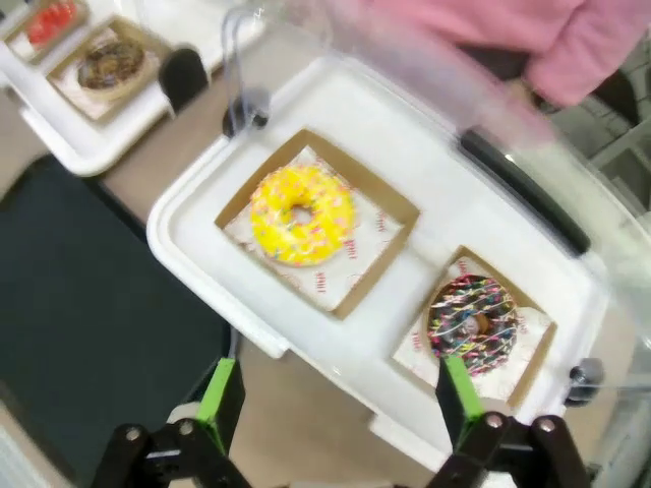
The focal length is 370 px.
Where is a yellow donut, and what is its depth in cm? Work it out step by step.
Location: (297, 244)
Edge pixels: (251, 216), (354, 216)
Size in pixels = 354 - 251 = 103 px
Real size ~ 8.9 cm
Distance = focal length * real size / size in pixels = 370 * 8.9 / 103 = 32.0 cm
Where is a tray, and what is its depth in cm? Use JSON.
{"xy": [336, 96], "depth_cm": 38.7}
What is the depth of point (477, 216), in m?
0.368
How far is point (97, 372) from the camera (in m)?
0.295
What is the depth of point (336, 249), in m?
0.315
